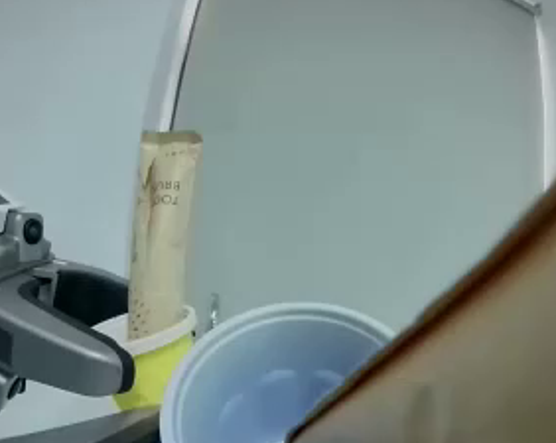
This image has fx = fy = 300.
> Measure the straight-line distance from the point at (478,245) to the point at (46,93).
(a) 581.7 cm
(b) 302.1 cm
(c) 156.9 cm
c
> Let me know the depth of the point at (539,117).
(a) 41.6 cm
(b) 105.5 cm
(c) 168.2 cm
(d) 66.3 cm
b
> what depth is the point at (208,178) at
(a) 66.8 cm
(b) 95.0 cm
b
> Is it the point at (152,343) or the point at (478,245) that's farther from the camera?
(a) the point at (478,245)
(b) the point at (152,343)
a
